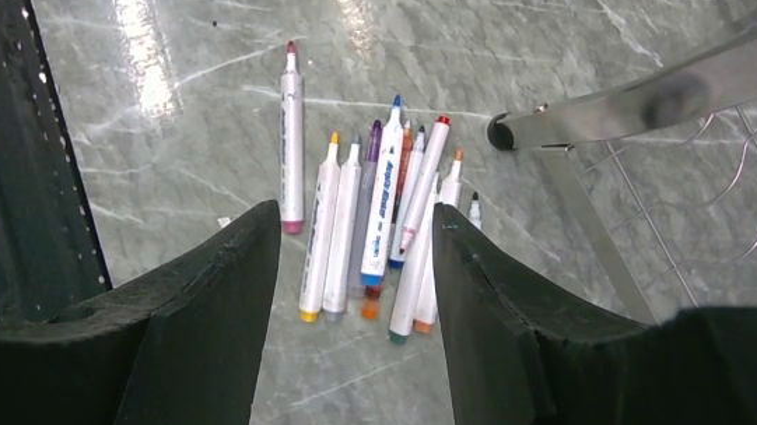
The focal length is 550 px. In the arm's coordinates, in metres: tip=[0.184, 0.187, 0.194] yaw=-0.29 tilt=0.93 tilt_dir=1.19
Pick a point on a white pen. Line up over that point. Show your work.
White pen: pixel (329, 172)
Going straight down, the gripper lands at: (332, 193)
Error right in the image: about -0.002 m
Error up in the image: about 0.012 m
Image right, in the arm's axes = (cos(yaw), sin(yaw)) = (cos(-0.29), sin(-0.29)) = (0.958, -0.286)
Image up, in the arm's axes = (-sin(yaw), cos(yaw)) = (0.286, 0.958)
Move = error right * image right + error up * image up = -0.002 * (0.958, -0.286) + 0.012 * (0.286, 0.958) = (0.002, 0.012) m
New position = tip + move = (0.184, 0.187) + (0.002, 0.012) = (0.186, 0.199) m
Distance to move = sqrt(0.002^2 + 0.012^2) = 0.012 m
Lined up before the move (within 0.02 m)? 0.012 < 0.02, so yes
